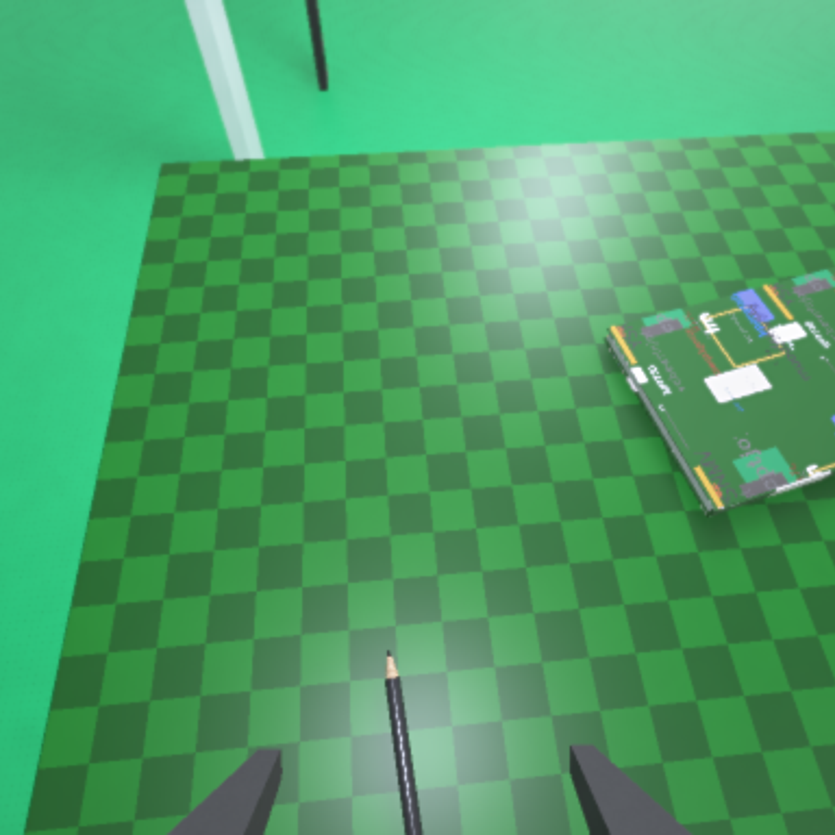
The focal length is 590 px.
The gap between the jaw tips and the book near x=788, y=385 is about 34.7 cm.
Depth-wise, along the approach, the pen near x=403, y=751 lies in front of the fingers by 14.8 cm.
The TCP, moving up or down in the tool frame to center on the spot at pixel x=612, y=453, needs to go 2.7 cm up.
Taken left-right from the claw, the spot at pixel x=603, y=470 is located 10.6 cm to the right.
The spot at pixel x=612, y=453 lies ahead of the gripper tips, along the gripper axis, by 24.0 cm.
